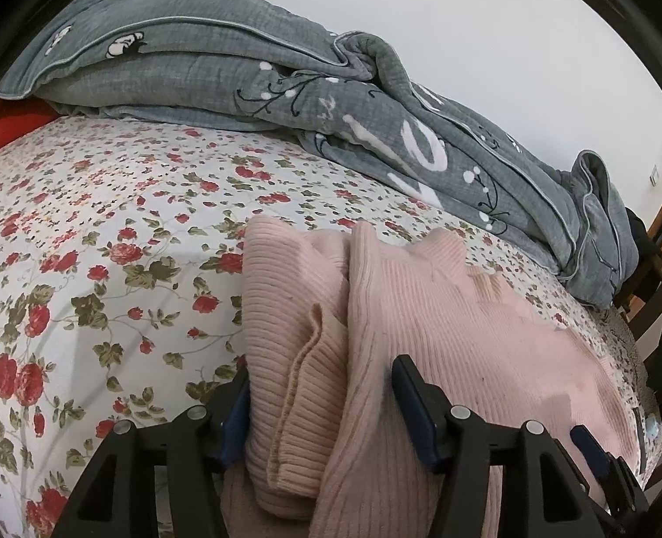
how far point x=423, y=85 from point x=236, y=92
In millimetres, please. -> 506 mm
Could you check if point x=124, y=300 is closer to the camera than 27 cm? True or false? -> true
